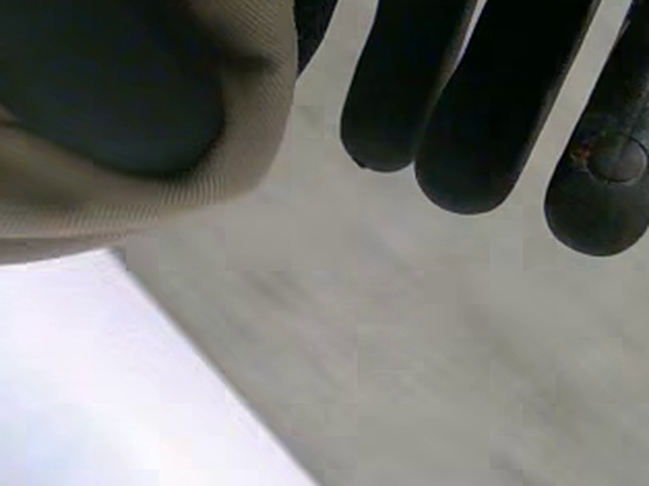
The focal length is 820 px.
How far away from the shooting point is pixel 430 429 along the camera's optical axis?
55.7 centimetres

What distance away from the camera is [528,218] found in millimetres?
537

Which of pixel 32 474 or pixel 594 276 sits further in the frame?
pixel 594 276

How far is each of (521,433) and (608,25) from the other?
27.6 centimetres

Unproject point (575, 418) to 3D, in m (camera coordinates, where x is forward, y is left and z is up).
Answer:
(0.542, -0.169, -0.118)

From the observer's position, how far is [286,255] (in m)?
0.562

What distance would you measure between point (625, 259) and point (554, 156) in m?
0.082

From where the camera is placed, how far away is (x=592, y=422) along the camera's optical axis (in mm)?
541

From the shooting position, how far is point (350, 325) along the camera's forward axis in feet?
1.835

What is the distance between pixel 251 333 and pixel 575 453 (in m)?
0.235

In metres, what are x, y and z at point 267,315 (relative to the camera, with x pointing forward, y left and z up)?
(0.567, 0.039, -0.050)

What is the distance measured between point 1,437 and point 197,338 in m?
0.243

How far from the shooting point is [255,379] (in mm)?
571

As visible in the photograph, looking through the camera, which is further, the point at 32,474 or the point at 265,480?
the point at 265,480

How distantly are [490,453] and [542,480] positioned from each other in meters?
0.039

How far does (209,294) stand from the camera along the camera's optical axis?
1.874ft

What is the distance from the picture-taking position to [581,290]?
53.6cm

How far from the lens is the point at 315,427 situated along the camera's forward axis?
0.568m

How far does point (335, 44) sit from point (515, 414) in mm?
277

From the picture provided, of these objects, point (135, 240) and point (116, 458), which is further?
point (135, 240)

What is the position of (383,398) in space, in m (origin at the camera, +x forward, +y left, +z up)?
(0.560, -0.041, -0.106)
